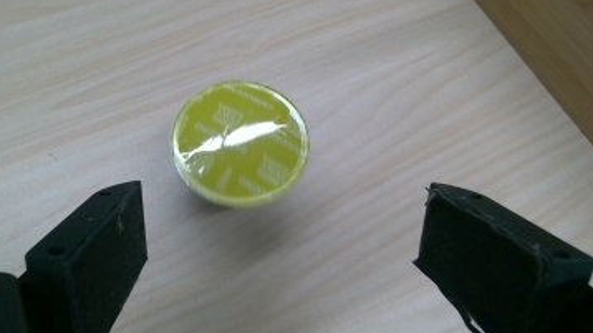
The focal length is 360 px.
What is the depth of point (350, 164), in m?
0.18
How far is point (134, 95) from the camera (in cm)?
18.2
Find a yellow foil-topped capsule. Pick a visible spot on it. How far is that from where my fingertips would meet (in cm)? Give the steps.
Where the fingertips would meet: pixel (282, 207), depth ≈ 11.4 cm
Yellow foil-topped capsule: pixel (241, 131), depth ≈ 13.2 cm
Ahead = object depth - fingertip depth = 13.2 - 11.4 = 1.8 cm
Right of the fingertips ≈ -1.4 cm
Down from the fingertips ≈ -2.7 cm
Distance = √(ahead² + right² + down²) = √(1.8² + (-1.4)² + (-2.7)²) = 3.5 cm
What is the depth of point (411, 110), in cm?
19.0
